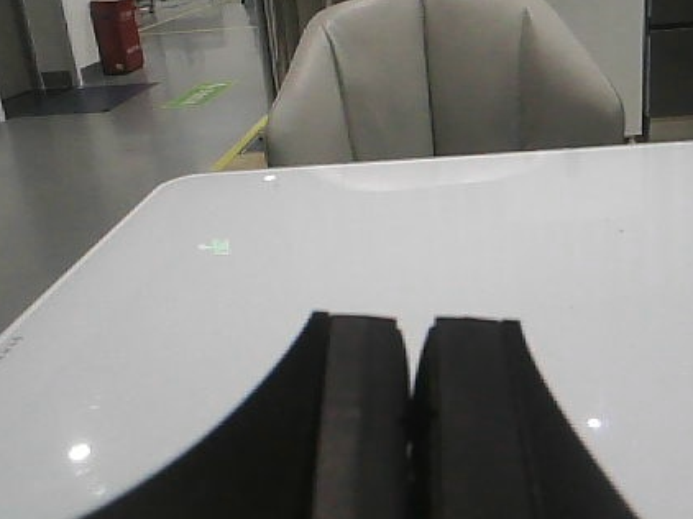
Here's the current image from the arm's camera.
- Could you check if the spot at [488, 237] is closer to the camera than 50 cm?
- no
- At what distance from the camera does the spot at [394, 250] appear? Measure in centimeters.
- 68.2 cm or so.
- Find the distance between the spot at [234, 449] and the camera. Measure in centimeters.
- 8.4 cm, roughly.
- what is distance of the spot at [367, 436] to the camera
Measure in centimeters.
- Estimated at 9.1 cm.
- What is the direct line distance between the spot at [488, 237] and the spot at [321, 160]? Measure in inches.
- Roughly 18.0 in in a straight line.
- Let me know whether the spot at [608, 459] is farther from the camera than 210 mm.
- yes
